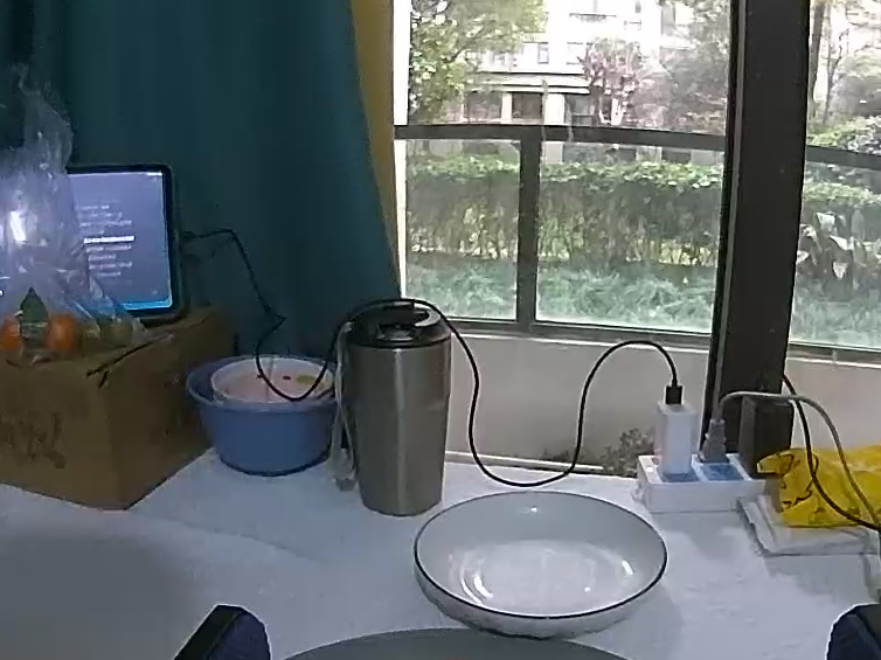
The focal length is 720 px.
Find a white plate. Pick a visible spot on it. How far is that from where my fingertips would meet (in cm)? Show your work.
Where the fingertips would meet: at (552, 602), depth ≈ 12.9 cm
White plate: at (534, 567), depth ≈ 51.8 cm
Ahead = object depth − fingertip depth = 51.8 − 12.9 = 38.9 cm
Right of the fingertips ≈ -1.0 cm
Down from the fingertips ≈ 8.3 cm
Straight-line distance = √(ahead² + right² + down²) = √(38.9² + (-1.0)² + 8.3²) = 39.8 cm
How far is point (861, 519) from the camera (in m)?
0.529
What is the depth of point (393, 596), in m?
0.480
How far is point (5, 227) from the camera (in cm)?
51.4
